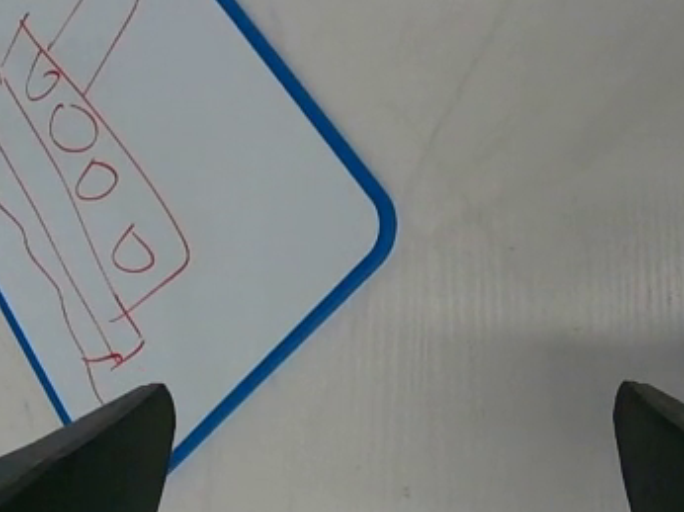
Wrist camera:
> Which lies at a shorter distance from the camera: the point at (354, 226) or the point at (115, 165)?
The point at (354, 226), it seems.
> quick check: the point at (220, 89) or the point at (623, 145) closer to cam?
The closer one is the point at (623, 145).
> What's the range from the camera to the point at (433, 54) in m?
The camera is 0.306 m from the point at (433, 54).
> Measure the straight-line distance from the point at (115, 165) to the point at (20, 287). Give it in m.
Roughly 0.095 m in a straight line.
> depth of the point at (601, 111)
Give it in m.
0.269 m, roughly.
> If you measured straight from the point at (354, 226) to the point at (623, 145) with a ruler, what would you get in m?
The distance is about 0.110 m.
